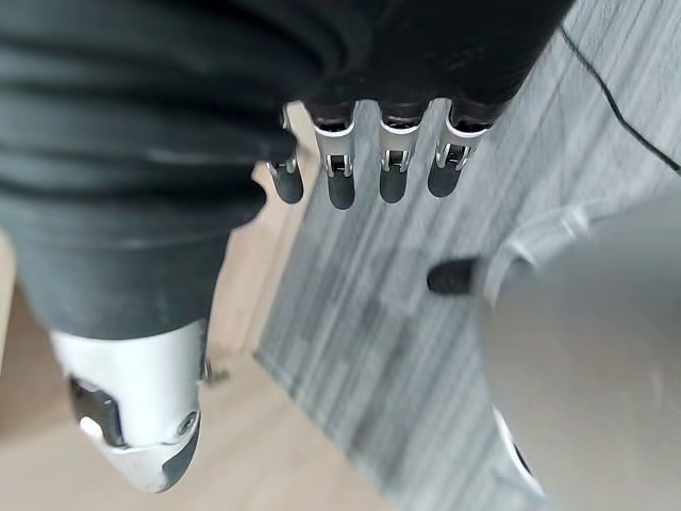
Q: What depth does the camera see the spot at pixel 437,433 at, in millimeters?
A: 640 mm.
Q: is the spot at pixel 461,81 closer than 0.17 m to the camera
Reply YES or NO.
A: YES.
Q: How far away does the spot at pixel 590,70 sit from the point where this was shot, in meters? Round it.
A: 0.51 m.
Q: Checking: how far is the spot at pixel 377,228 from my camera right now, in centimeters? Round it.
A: 65 cm.
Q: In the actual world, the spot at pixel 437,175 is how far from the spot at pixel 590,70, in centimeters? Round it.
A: 56 cm.
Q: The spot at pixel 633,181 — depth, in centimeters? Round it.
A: 51 cm.
